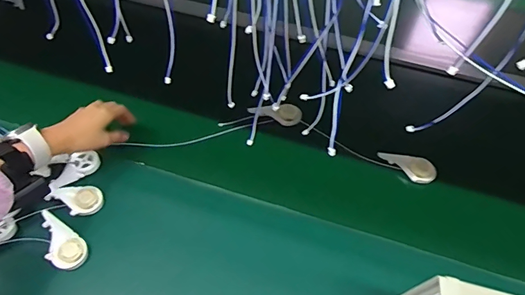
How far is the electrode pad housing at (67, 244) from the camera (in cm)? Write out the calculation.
Edge pixels: (41, 213), (88, 253)
True size ≈ 8.7 cm
Apparent size = √((88 − 41)² + (253 − 213)²) = 62 px
Focal length ≈ 390 px
Distance from the camera = focal length × true size / apparent size = 390 × 8.7 / 62 = 54.7 cm
